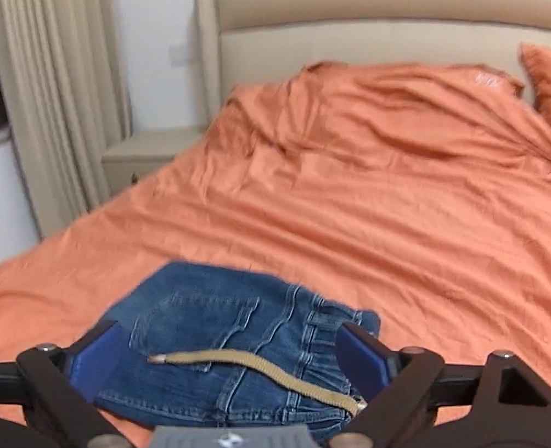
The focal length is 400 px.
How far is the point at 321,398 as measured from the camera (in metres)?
0.352

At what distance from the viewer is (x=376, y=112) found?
0.998 meters

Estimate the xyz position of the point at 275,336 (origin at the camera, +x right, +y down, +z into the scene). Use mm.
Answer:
(1, 120, 428)

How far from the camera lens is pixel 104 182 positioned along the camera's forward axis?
5.115ft

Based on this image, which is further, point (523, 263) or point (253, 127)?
point (253, 127)

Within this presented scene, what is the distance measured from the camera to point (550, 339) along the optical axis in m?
0.407

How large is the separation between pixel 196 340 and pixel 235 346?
4.9cm

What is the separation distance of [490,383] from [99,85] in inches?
71.90

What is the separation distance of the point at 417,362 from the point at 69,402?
77 mm

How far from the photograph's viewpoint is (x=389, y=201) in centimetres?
75.9

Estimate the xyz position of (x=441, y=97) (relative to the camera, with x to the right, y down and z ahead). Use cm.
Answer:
(42.5, -31.6, 94.8)

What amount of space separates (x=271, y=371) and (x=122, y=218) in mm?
524

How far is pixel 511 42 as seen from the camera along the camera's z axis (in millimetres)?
1063

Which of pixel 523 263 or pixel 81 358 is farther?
pixel 523 263

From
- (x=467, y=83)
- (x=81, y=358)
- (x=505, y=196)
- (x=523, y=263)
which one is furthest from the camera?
(x=467, y=83)

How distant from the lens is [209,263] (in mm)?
616

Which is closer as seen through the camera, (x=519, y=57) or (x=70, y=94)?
(x=519, y=57)

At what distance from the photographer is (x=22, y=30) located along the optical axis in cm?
109.8

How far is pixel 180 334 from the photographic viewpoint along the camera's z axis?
457 mm

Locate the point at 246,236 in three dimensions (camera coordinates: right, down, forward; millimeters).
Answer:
(-46, 21, 666)

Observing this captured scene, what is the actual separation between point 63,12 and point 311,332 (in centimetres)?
147.9

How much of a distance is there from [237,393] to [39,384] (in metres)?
0.317

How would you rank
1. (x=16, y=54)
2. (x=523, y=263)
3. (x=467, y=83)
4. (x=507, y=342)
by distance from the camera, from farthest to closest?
(x=16, y=54) → (x=467, y=83) → (x=523, y=263) → (x=507, y=342)
